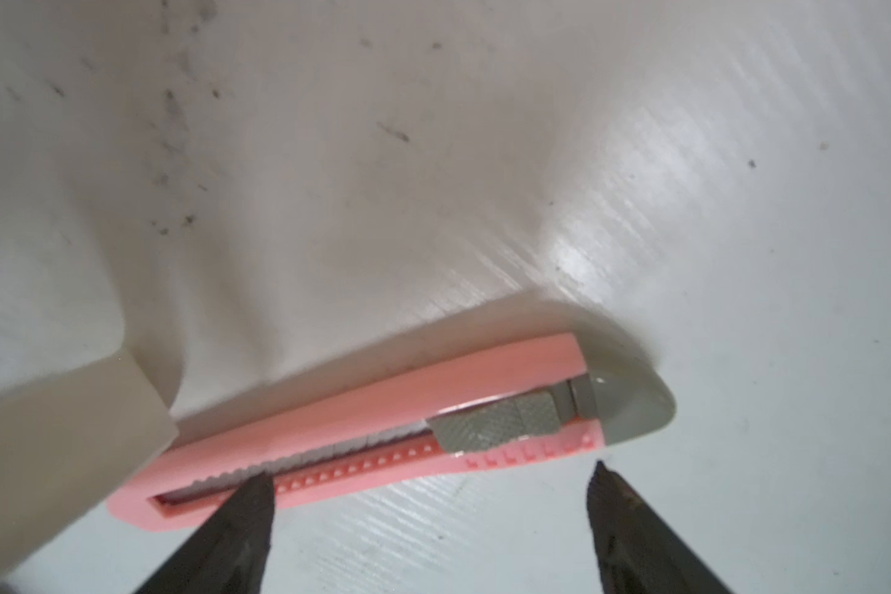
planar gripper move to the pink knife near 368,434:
Left by 1.5 cm and up by 0.1 cm.
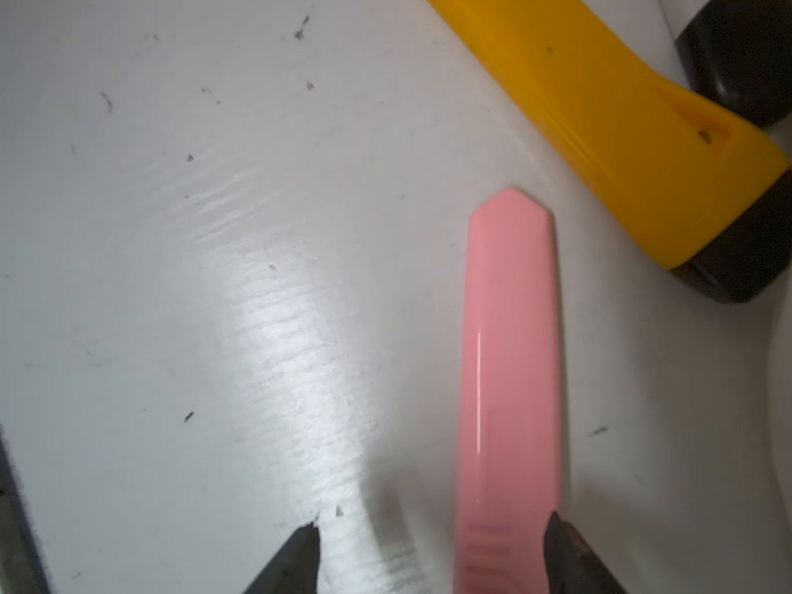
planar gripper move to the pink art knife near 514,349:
Right by 2.5 cm and up by 3.4 cm.
